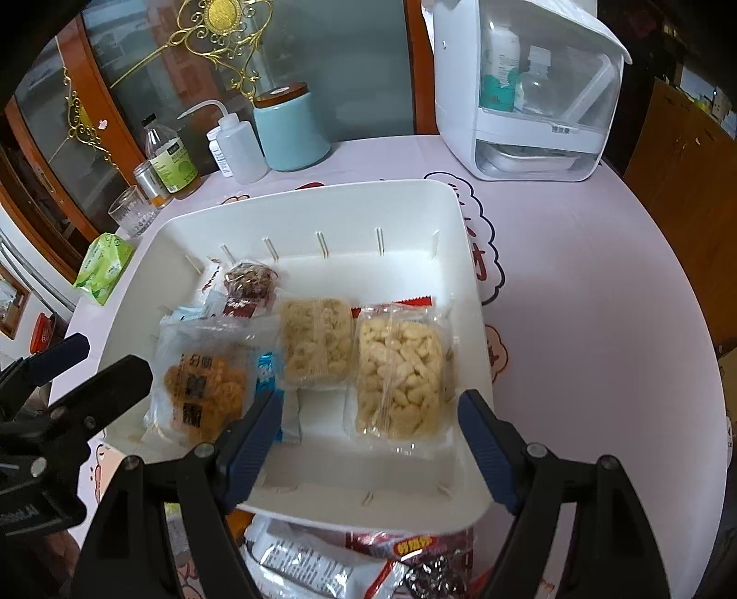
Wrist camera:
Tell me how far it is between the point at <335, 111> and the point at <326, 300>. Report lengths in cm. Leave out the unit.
40.7
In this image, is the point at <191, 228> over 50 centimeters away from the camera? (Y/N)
N.
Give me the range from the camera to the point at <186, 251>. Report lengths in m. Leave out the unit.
0.275
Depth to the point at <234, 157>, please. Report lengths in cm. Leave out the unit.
35.5
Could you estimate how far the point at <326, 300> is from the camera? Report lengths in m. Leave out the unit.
0.218
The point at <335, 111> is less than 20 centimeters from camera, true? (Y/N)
N.
